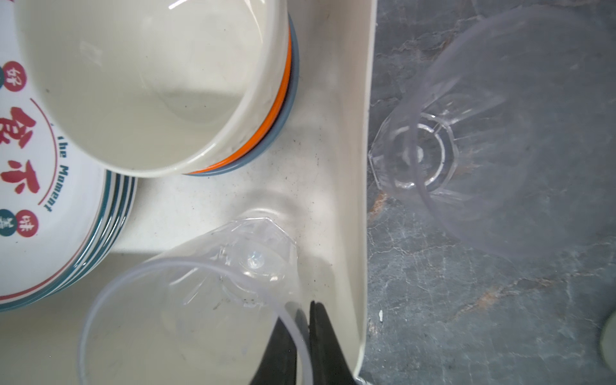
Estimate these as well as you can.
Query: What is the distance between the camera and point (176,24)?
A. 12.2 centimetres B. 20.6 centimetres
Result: A
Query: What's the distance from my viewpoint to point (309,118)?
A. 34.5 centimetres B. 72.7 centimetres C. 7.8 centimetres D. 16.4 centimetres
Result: D
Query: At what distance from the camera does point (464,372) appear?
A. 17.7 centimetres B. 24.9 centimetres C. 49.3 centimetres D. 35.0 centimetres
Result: A
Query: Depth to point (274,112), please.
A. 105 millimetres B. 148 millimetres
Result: A
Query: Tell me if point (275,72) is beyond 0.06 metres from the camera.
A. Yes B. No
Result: A
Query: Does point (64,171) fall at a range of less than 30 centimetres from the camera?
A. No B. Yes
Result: B
